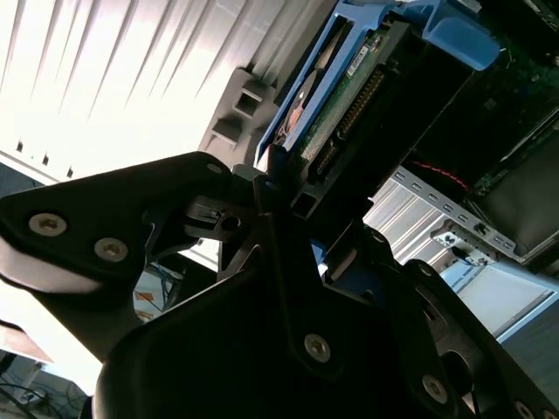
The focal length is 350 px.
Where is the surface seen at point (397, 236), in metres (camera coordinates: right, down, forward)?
(0.202, 0.049, 0.588)

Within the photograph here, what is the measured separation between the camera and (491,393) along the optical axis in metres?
0.088

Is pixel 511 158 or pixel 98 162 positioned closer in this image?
pixel 511 158

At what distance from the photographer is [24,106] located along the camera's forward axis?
0.500 meters

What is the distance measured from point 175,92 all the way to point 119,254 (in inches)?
17.87

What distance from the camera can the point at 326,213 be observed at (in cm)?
12.9

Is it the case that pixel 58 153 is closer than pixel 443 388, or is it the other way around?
pixel 443 388

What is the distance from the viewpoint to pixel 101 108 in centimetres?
49.6

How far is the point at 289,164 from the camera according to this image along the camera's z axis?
15.3cm

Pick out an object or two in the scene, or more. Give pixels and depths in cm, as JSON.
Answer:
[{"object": "disk", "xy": [335, 95], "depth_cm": 14.0}]

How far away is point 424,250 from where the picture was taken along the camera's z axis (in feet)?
1.972

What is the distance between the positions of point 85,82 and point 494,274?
0.706 m

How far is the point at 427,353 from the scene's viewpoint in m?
0.080

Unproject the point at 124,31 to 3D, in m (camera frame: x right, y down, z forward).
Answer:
(-0.199, -0.226, 0.440)

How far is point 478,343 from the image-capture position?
0.322ft

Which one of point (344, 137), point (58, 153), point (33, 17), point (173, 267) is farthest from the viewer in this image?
point (173, 267)

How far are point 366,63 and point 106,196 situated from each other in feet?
0.314

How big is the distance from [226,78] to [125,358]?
1.497ft
